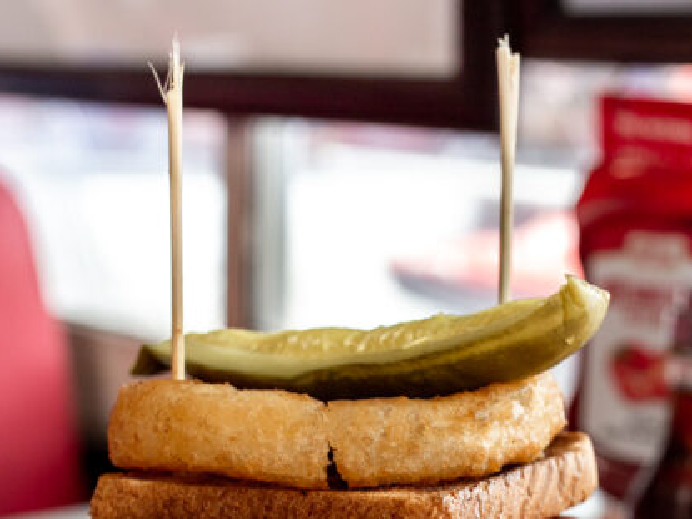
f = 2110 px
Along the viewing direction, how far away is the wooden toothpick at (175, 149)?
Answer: 20.4 inches
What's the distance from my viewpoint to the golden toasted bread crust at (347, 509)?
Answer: 20.9 inches
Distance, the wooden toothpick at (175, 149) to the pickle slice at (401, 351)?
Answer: 3.0 inches
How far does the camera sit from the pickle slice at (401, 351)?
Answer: 21.2 inches
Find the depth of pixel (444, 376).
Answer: 21.2 inches
